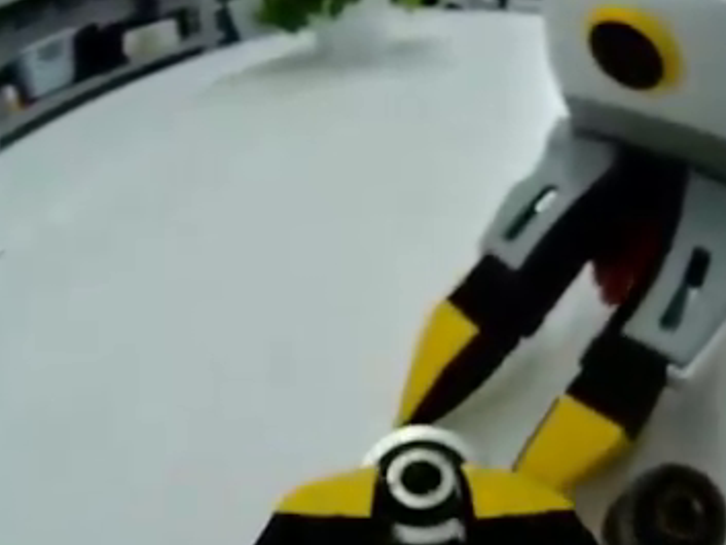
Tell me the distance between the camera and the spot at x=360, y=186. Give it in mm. ~310 millimetres.
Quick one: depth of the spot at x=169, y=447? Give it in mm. ~157 millimetres.
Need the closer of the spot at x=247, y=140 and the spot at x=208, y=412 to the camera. The spot at x=208, y=412.
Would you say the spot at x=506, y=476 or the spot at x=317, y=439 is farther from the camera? The spot at x=317, y=439.
